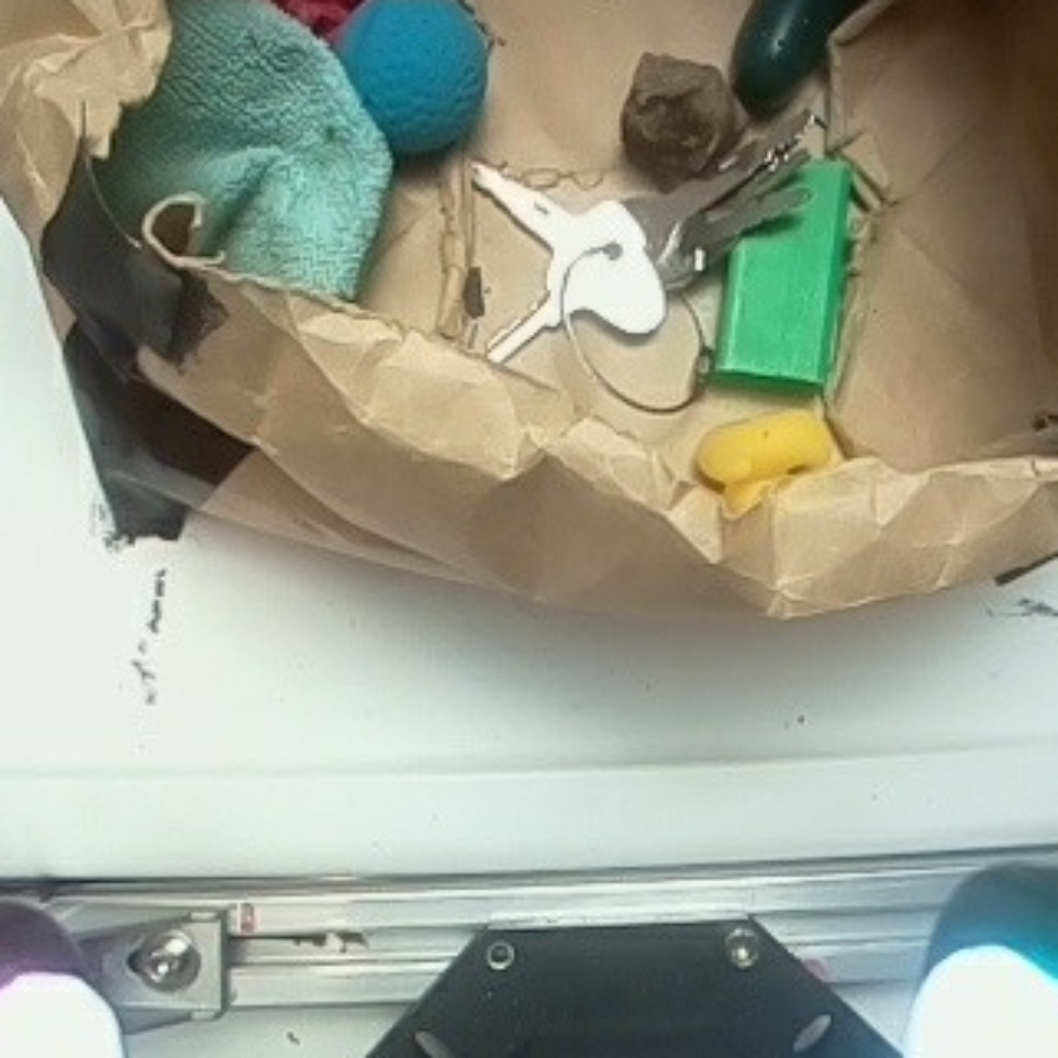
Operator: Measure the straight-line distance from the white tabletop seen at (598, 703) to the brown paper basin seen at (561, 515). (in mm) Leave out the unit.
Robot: 111
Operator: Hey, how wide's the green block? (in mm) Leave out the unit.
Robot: 32
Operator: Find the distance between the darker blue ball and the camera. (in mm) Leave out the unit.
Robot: 267
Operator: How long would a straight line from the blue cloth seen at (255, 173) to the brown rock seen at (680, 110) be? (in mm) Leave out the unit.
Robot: 109
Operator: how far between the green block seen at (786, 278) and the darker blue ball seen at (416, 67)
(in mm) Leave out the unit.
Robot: 109
